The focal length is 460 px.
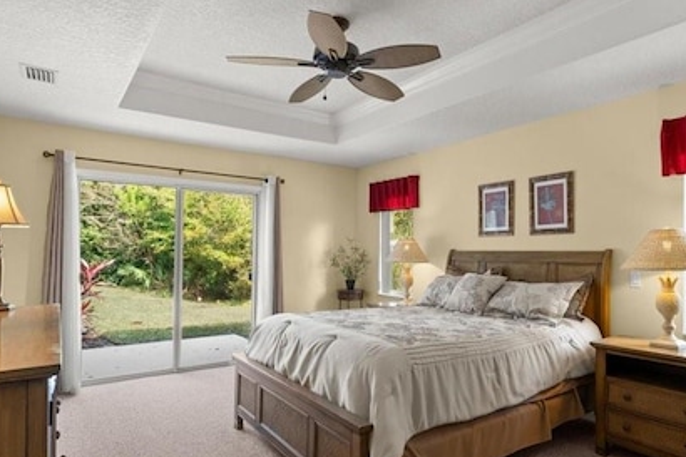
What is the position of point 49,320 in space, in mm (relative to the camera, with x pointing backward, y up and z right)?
(-2109, -415, -1283)

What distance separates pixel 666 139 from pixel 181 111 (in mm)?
3953

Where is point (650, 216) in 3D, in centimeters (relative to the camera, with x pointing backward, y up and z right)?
(-325, 8, 229)

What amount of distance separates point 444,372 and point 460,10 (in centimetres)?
224

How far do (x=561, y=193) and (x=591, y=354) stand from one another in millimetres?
1415

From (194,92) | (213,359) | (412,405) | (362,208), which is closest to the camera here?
(412,405)

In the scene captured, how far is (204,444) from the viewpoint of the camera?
3.17 metres

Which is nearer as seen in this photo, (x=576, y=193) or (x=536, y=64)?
(x=536, y=64)

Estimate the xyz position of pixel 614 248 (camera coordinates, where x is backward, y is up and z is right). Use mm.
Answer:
(-3469, -163, 2167)

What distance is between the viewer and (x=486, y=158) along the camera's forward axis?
4.62 m

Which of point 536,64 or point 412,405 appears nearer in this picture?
point 412,405

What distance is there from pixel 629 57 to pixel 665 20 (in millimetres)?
375

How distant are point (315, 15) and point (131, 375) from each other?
4193mm

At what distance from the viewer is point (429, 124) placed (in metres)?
4.32

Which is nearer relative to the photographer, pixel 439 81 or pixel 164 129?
pixel 439 81

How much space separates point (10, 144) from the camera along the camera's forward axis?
178 inches

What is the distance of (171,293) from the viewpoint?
5208 millimetres

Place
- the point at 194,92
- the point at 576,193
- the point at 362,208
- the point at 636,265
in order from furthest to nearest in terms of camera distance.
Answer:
the point at 362,208 → the point at 194,92 → the point at 576,193 → the point at 636,265

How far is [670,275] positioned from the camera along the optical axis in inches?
119

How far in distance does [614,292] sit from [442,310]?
140cm

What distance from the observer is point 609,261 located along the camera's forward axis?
3.47 m

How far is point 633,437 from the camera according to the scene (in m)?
2.67

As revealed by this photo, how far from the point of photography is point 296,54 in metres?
3.68
